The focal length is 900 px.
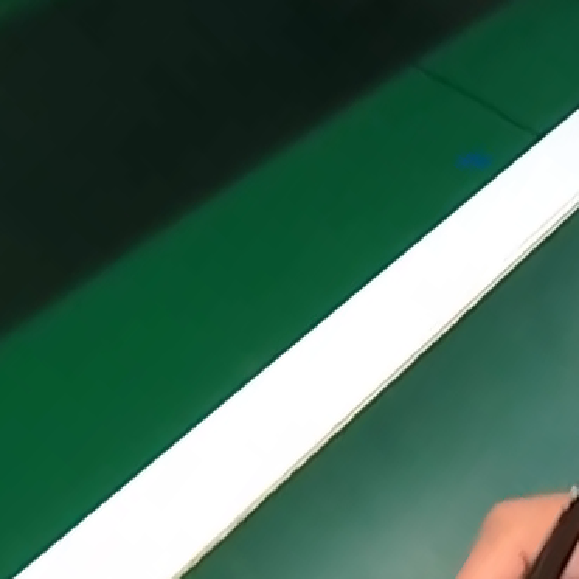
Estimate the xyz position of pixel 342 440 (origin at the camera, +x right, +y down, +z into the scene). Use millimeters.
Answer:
(21, 58, 353)

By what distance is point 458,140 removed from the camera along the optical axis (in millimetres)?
459

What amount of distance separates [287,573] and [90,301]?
17.2cm

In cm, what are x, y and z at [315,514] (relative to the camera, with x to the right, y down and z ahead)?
(1.0, 8.1, 33.6)

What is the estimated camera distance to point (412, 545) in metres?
0.329

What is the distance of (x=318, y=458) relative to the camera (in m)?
0.350

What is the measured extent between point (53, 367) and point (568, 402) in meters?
0.231

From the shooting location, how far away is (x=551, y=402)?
1.179 feet

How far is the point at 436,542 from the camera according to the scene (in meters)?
0.330

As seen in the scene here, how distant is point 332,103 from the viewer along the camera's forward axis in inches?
53.48

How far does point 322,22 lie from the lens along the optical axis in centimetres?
136.1

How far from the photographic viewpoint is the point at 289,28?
1.304m

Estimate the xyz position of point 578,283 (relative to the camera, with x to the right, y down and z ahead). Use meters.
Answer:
(0.128, -0.003, 0.391)

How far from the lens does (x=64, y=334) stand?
0.434 m
